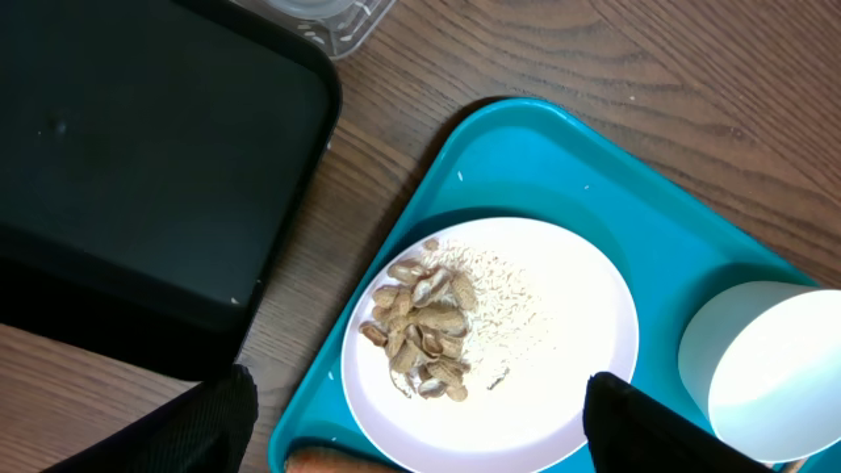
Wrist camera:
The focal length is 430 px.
Q1. For the white cup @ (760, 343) to come early in a sideways sweep across the picture, which side should the sweep start on, right or left?
A1. Right

Q2. From the viewpoint of someone looking back toward the camera, is the white cup on their right or left?
A2. Left

